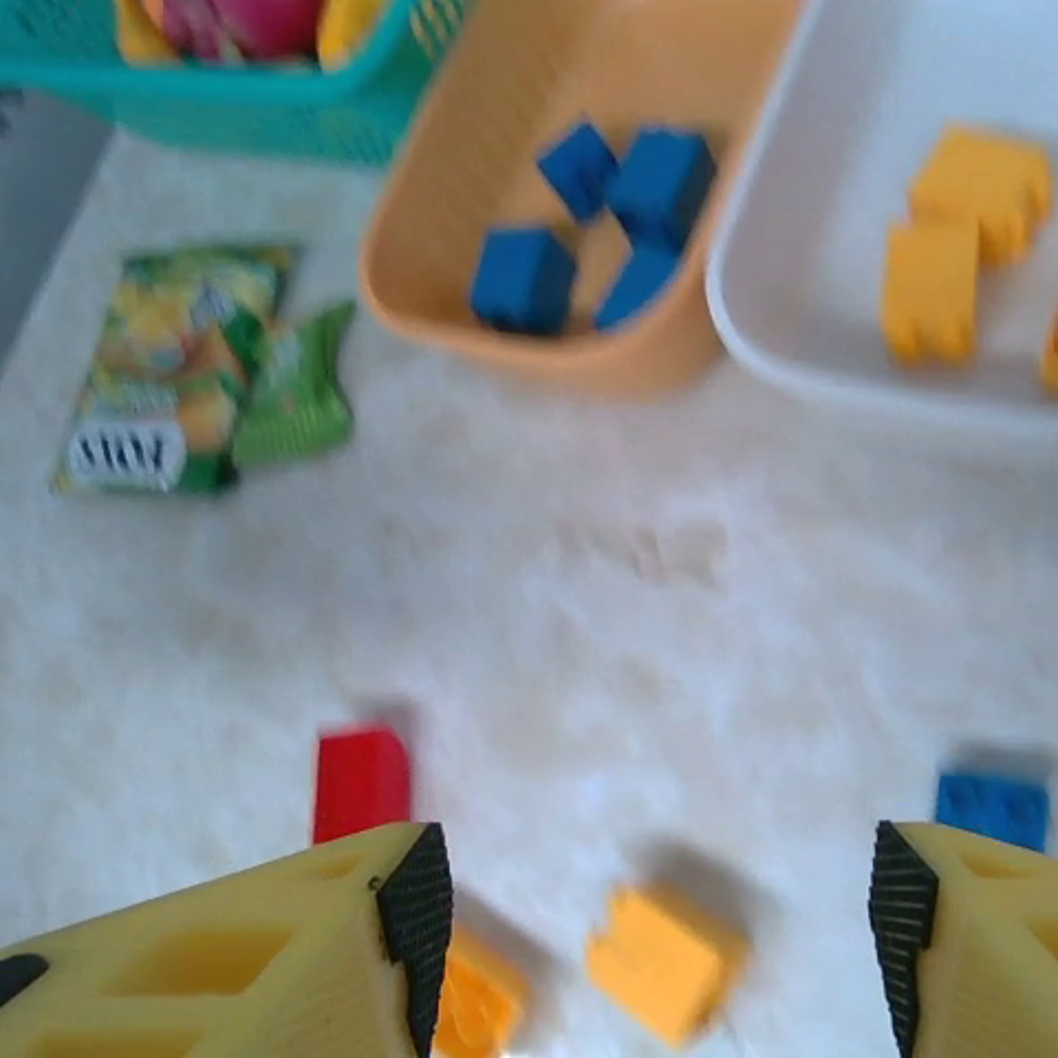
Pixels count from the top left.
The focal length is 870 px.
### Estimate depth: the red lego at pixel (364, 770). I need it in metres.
It's about 0.342 metres away.

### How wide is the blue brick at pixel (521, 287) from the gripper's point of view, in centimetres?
I'd estimate 4.2 centimetres.

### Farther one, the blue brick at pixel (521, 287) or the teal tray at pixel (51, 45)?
The teal tray is further.

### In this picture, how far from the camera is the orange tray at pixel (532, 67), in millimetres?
Close to 421 millimetres.

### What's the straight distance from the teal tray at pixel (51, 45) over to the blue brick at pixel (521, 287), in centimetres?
About 39.4 centimetres apart.

